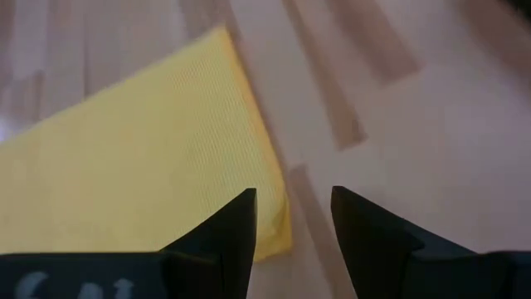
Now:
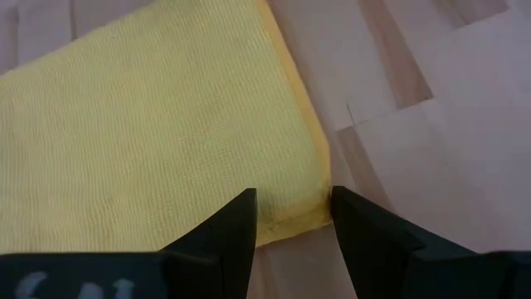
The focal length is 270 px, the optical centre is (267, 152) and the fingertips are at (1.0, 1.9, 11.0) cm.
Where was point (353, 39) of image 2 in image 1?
[305, 94]
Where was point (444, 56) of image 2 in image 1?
[376, 107]
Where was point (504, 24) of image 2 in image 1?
[418, 82]
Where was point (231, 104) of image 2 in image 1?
[209, 145]
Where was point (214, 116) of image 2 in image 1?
[197, 157]
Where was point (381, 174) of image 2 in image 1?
[324, 205]
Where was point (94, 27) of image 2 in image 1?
[103, 87]
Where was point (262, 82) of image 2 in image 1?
[233, 126]
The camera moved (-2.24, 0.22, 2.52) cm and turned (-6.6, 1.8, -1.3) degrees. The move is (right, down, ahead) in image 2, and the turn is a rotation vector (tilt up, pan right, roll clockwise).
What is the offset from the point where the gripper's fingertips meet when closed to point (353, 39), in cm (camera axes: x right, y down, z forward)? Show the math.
Same point in image 1: (305, 94)
Lens distortion: small
With the camera's turn undone = (305, 94) rotated by (6.6, -1.8, 1.3) degrees = (299, 62)
Shift in x = 299 - 353 = -54 px
Pixels from centre = 299 - 267 = 32 px
Depth = (focal length * move right - pixels from centre * move ahead) / shift = (270 * (-2.24) - 32 * 2.52) / (-54) = (-604.8 - 80.64) / (-54) = -685.44 / (-54) = 12.7 cm
Right of the camera = (x - centre x) * depth / focal length = (353 - 267) * 12.7 / 270 = 4.0 cm
Down from the camera = (y - centre y) * depth / focal length = (39 - 152) * 12.7 / 270 = -5.3 cm
Offset = (right, down, depth) - fingertips = (4.0, -5.3, 12.7) - (1.0, 1.9, 11.0) = (3.0, -7.2, 1.7) cm
If I closed now, would that point be between the fingertips? no
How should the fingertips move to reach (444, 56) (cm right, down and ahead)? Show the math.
Same point in image 1: (376, 107)
Lens distortion: small
With the camera's turn undone = (376, 107) rotated by (6.6, -1.8, 1.3) degrees = (370, 77)
Shift in x = 370 - 444 = -74 px
Pixels from centre = 370 - 267 = 103 px
Depth = (focal length * move right - pixels from centre * move ahead) / shift = (270 * (-2.24) - 103 * 2.52) / (-74) = (-604.8 - 259.56) / (-74) = -864.36 / (-74) = 11.7 cm
Right of the camera = (x - centre x) * depth / focal length = (444 - 267) * 11.7 / 270 = 7.7 cm
Down from the camera = (y - centre y) * depth / focal length = (56 - 152) * 11.7 / 270 = -4.2 cm
Offset = (right, down, depth) - fingertips = (7.7, -4.2, 11.7) - (1.0, 1.9, 11.0) = (6.7, -6.1, 0.7) cm
If I closed now, would that point be between the fingertips? no
